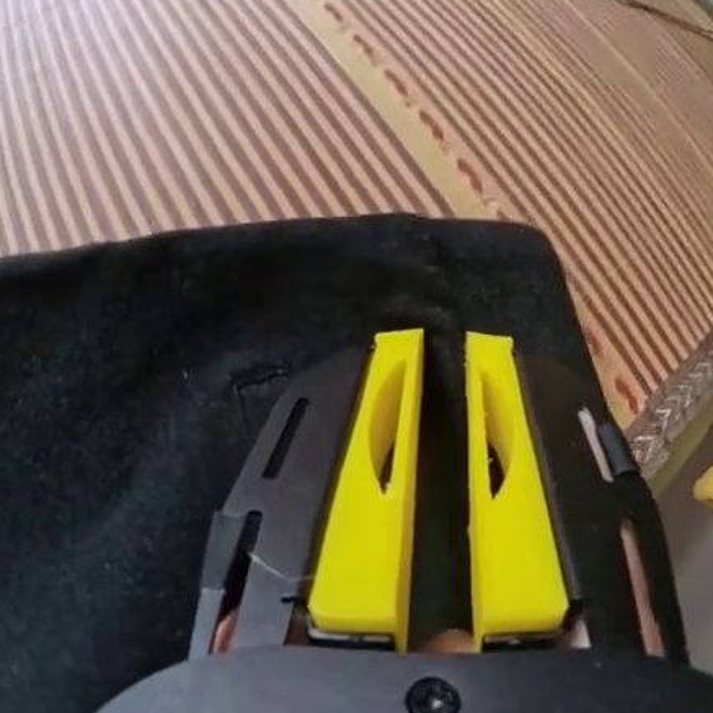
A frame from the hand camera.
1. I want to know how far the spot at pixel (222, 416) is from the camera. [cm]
19.6
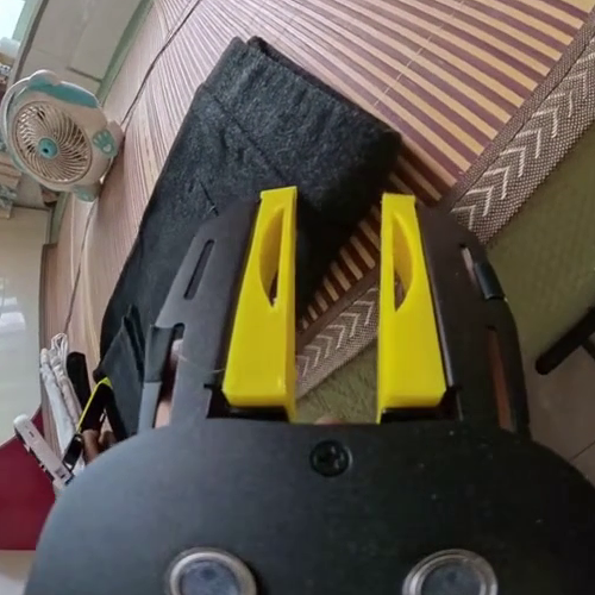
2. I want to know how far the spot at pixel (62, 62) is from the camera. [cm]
123.1
